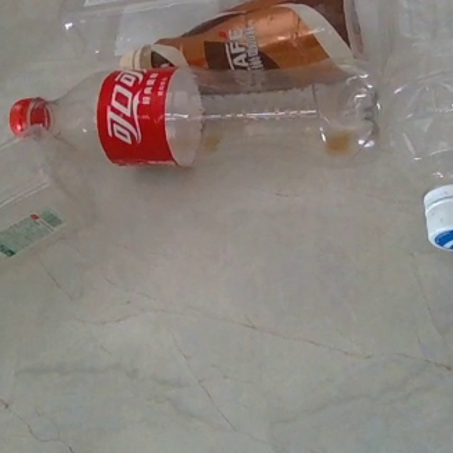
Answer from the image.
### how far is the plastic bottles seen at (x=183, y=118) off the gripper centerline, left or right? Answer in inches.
left: 0.5 in

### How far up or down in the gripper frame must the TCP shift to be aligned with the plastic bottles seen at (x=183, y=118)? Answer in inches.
down: 1.9 in

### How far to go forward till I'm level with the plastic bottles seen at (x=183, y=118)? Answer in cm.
~22.6 cm

